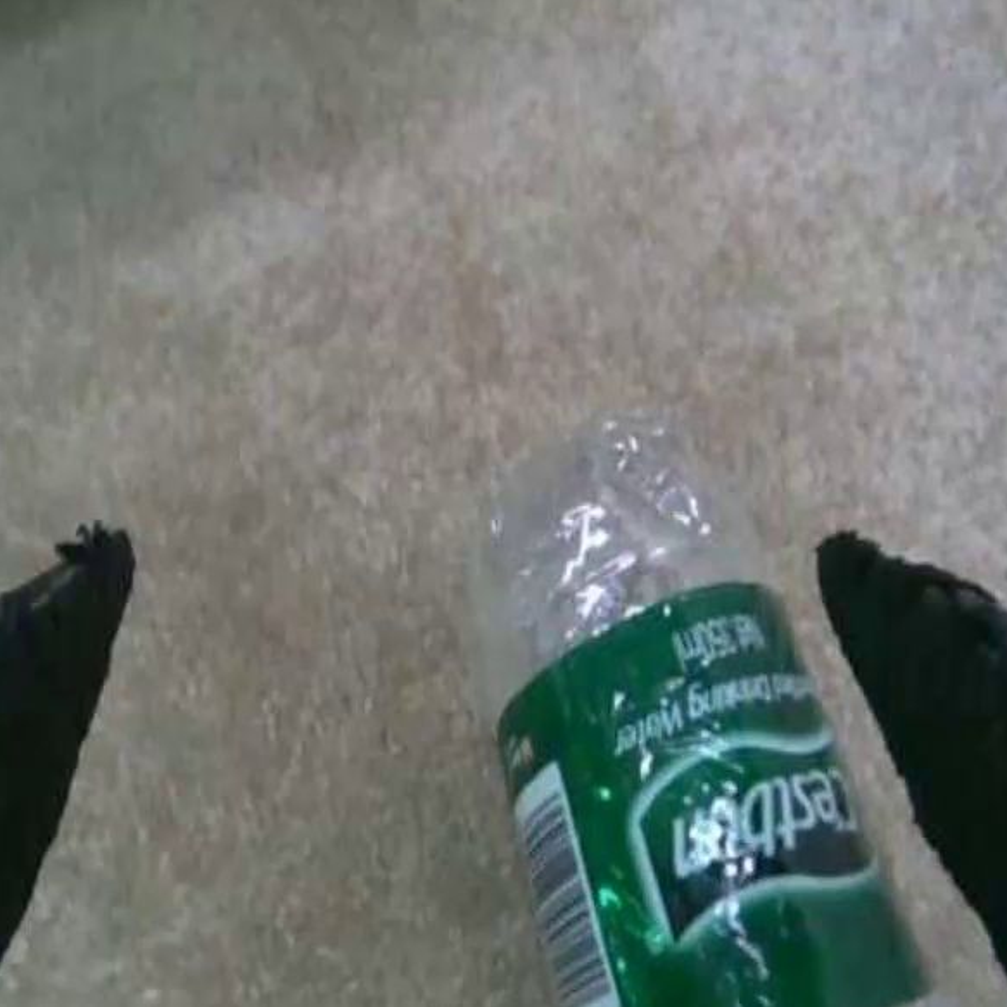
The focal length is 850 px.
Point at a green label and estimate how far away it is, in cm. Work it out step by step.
Position in the image: (721, 930)
Edge pixels: (537, 902), (845, 785)
Size in the image = √((845 - 537)² + (902 - 785)²) = 329 px
Physical size ≈ 5.2 cm
Distance = focal length × physical size / size in the image = 850 × 5.2 / 329 = 13.4 cm
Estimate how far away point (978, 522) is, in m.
0.222
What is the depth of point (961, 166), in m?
0.273
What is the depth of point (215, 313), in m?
0.257
